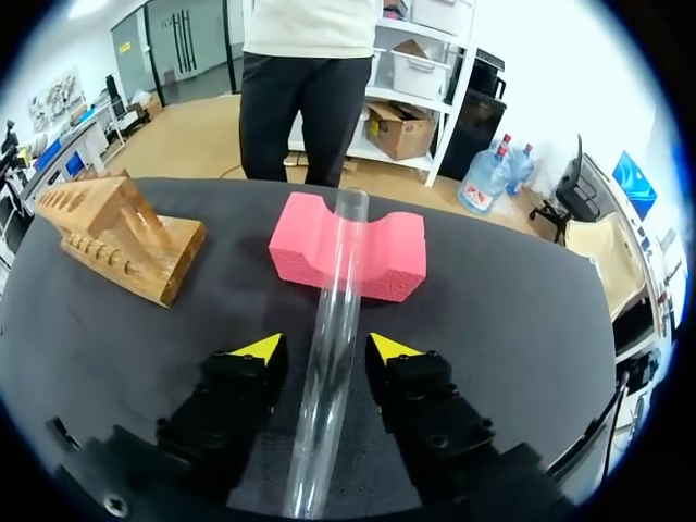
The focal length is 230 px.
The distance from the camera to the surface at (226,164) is 1.5 metres.
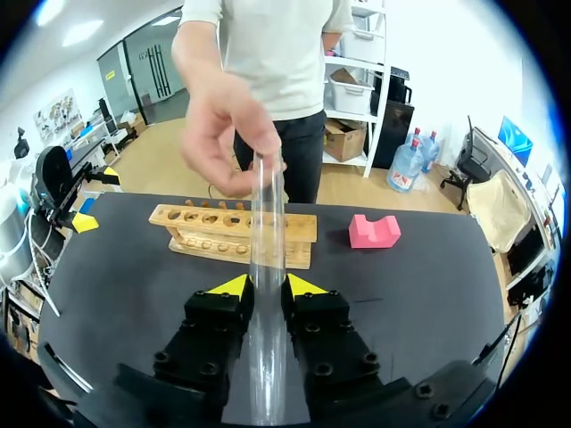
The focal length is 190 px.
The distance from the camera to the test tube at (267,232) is 0.1 metres.
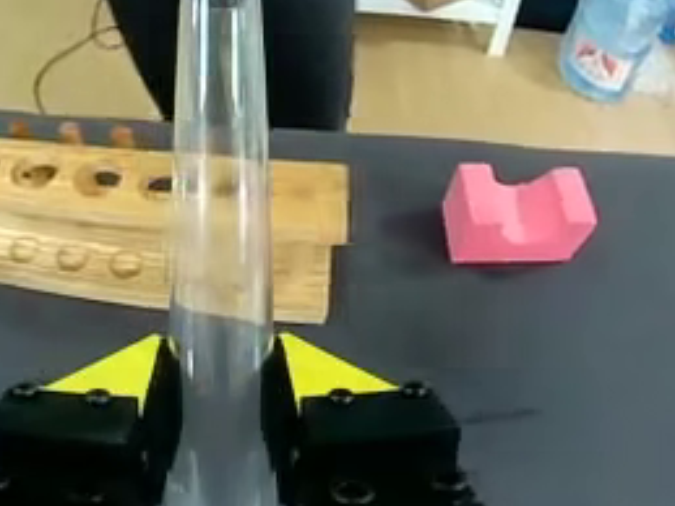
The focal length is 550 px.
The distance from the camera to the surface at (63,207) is 0.2 metres.
